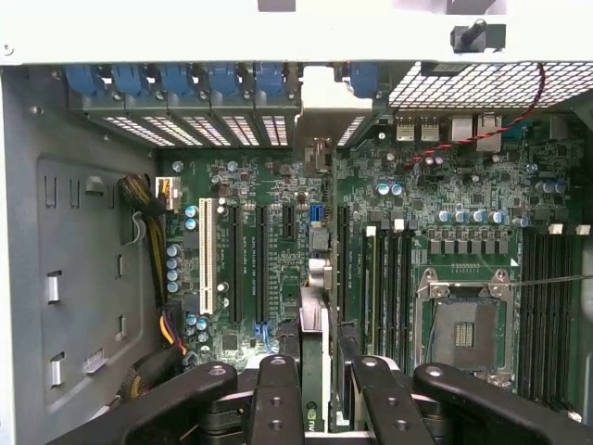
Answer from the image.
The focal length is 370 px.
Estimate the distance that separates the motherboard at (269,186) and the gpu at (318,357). 7 in
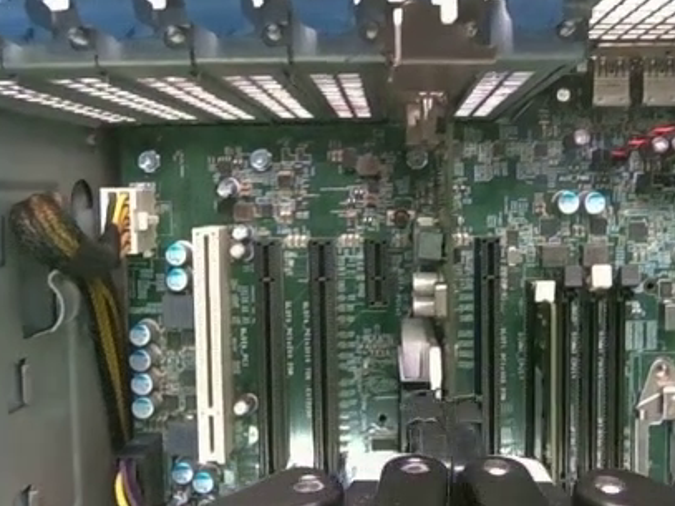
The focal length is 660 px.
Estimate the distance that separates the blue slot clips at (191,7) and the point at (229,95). 2 in
